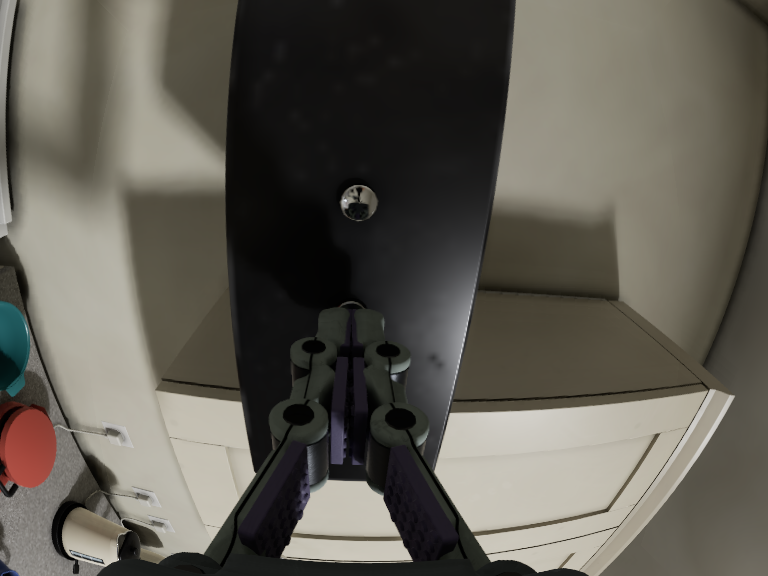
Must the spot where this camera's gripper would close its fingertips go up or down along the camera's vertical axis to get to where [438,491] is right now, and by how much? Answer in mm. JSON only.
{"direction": "down", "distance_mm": 18}

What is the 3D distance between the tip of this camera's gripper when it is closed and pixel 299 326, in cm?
4.3

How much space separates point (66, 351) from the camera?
683 mm

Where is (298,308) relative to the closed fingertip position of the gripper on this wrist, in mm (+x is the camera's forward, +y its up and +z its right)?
(29, 15, -26)

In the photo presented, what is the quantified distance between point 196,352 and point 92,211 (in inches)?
17.14

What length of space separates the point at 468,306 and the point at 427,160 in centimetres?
6.8

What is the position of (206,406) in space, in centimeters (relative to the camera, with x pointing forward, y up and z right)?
(34.6, -12.1, -18.1)

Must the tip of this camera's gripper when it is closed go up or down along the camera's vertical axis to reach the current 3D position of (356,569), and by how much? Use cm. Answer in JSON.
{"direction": "down", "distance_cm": 1.7}

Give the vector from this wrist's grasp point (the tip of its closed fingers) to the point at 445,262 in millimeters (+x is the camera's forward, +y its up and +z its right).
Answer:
(25, 36, 39)

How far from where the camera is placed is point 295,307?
0.546 feet

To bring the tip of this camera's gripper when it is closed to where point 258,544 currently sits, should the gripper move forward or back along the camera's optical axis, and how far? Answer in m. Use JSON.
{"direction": "back", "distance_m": 0.079}

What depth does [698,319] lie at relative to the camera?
756 millimetres

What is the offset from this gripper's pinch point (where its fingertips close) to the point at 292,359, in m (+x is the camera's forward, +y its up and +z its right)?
(-0.023, 0.002, -0.016)

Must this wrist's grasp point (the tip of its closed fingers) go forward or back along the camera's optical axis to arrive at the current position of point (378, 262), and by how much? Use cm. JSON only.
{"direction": "forward", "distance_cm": 2.3}

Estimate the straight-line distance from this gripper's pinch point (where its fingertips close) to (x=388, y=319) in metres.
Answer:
0.04

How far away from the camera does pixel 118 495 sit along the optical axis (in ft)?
2.85

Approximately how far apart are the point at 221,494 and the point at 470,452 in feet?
1.03

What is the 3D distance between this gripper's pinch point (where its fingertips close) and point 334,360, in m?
0.02

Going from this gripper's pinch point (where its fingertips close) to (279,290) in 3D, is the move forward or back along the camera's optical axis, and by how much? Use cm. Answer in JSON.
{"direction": "forward", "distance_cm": 2.5}

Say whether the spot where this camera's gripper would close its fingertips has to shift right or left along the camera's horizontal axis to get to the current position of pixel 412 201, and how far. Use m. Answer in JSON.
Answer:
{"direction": "right", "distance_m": 0.024}
